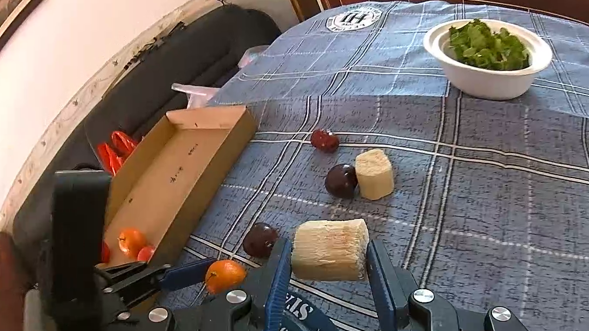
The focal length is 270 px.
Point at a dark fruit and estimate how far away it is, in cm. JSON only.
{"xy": [341, 180], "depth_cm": 21.5}
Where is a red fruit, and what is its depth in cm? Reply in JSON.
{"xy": [326, 141], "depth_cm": 25.8}
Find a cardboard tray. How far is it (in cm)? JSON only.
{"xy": [164, 186], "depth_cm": 32.0}
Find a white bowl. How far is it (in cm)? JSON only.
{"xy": [490, 84], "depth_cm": 21.3}
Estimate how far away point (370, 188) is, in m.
0.207
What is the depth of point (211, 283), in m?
0.176
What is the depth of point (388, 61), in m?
0.352
